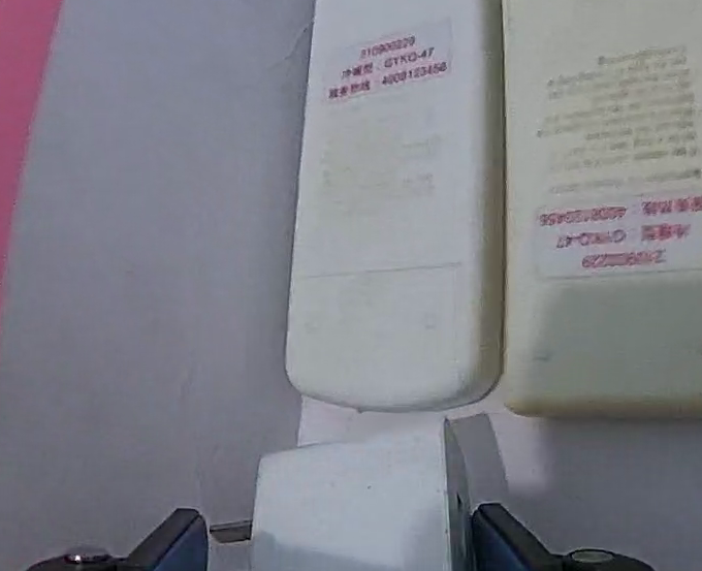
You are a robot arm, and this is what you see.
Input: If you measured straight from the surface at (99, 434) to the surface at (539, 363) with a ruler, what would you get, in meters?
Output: 0.092 m
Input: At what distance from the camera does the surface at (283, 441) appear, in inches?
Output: 7.8 in
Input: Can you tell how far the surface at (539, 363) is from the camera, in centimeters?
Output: 15.0 cm
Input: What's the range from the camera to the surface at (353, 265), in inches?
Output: 7.2 in
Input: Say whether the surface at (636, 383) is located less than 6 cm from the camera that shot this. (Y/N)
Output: N
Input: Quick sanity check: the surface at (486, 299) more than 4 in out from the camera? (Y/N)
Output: Y
